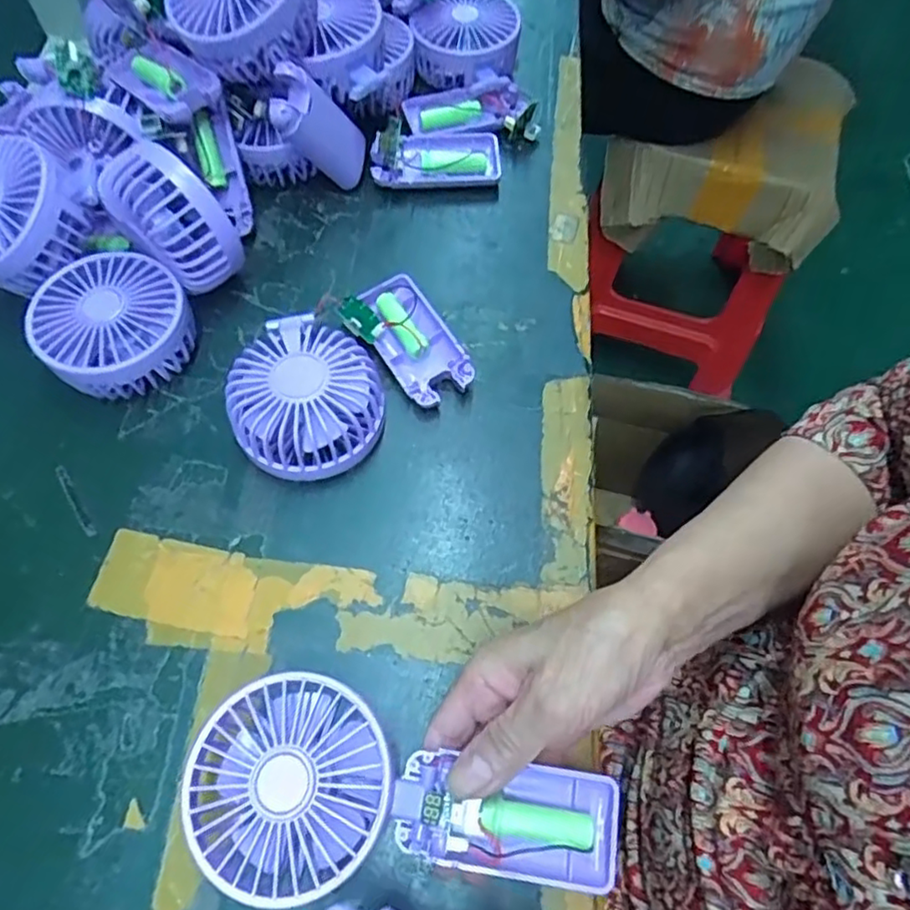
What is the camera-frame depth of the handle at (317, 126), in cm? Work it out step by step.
Edge pixels: (273, 72), (364, 167)
Physical size across the view ~ 8.7 cm
Apparent size = sqrt((364 - 273)**2 + (167 - 72)**2) = 132 px
Focal length ~ 640 px
Depth = focal length * physical size / apparent size = 640 * 8.7 / 132 = 42.2 cm
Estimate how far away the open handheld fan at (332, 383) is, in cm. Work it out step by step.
Edge pixels: (237, 444), (434, 309)
Physical size across the view ~ 14.2 cm
Apparent size = sqrt((434 - 237)**2 + (444 - 309)**2) = 239 px
Depth = focal length * physical size / apparent size = 640 * 14.2 / 239 = 38.0 cm
